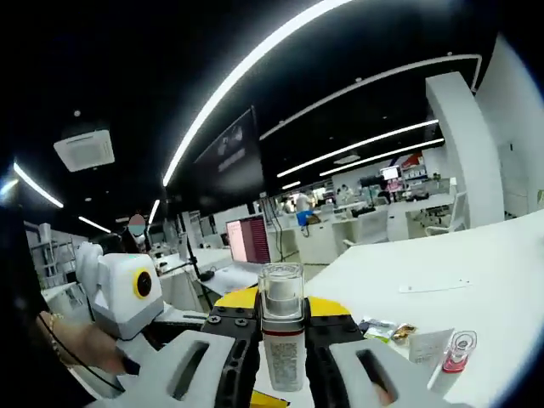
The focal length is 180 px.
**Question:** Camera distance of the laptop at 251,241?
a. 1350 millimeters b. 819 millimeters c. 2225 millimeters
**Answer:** b. 819 millimeters

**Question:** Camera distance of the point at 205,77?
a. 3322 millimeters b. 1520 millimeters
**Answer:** b. 1520 millimeters

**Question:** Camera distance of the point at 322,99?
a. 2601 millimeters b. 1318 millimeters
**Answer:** a. 2601 millimeters

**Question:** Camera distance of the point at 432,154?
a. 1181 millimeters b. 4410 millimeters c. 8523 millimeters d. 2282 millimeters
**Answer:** b. 4410 millimeters

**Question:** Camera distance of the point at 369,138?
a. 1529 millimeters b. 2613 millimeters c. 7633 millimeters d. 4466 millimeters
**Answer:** d. 4466 millimeters

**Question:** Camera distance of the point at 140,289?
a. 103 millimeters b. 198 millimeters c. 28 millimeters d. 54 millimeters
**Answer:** a. 103 millimeters

